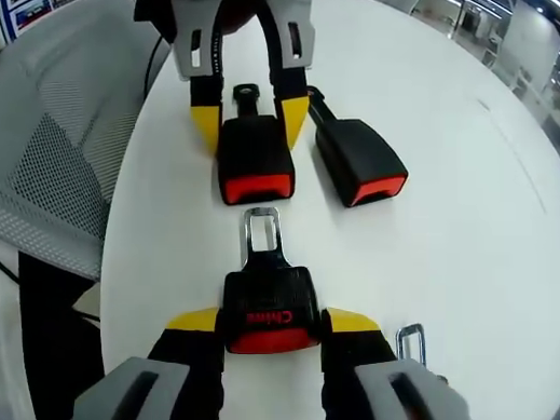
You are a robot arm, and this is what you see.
pixel (215, 270) distance from viewpoint ... 5.4 in
distance camera to pixel (119, 123) ... 8.5 in
nearer to lens (pixel (406, 336) / pixel (449, 138)) ... pixel (406, 336)
closer to camera (pixel (173, 130) vs pixel (245, 56)) ... pixel (173, 130)
